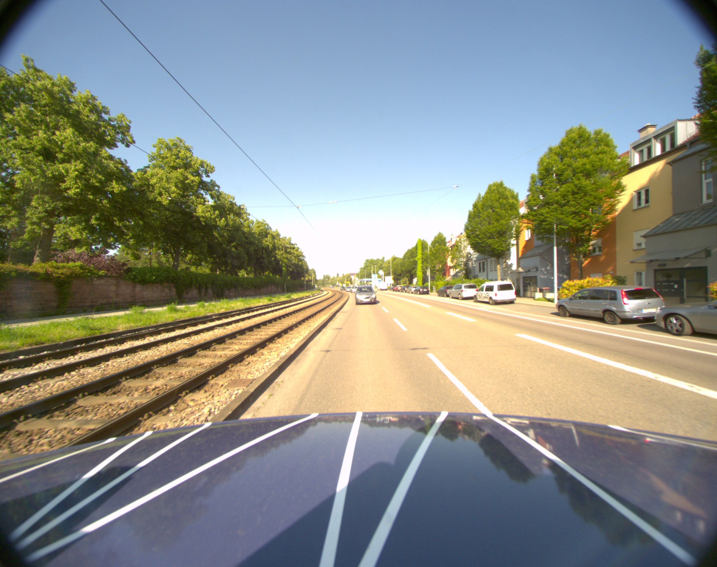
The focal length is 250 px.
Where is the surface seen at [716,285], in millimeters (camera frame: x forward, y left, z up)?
(10224, -14459, 38)

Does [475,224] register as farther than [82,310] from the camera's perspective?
Yes

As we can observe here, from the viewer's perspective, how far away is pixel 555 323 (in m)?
11.1

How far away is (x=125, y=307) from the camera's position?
16.5m

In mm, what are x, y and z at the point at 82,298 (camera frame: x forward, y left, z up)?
(13819, 15247, -685)

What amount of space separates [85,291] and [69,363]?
11.4 m

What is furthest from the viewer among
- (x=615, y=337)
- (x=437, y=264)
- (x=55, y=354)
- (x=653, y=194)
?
(x=437, y=264)

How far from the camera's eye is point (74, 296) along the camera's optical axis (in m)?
13.4

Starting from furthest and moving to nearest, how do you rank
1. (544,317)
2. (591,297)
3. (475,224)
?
1. (475,224)
2. (544,317)
3. (591,297)

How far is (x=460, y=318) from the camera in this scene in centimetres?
1179

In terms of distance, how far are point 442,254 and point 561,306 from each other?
112 ft

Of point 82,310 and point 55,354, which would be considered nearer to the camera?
point 55,354

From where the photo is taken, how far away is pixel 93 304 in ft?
47.2

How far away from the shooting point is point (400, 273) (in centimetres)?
7309

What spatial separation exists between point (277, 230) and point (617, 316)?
62.9 m

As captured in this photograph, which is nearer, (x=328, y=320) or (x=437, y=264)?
(x=328, y=320)

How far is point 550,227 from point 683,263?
6363 millimetres

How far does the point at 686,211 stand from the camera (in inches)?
524

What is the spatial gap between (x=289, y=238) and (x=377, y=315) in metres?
66.0

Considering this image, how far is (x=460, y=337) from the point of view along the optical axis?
7665 millimetres

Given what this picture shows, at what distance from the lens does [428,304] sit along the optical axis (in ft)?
64.4

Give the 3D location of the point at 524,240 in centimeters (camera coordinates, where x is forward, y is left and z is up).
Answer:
(2865, -1875, 524)

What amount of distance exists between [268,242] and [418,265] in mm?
32162
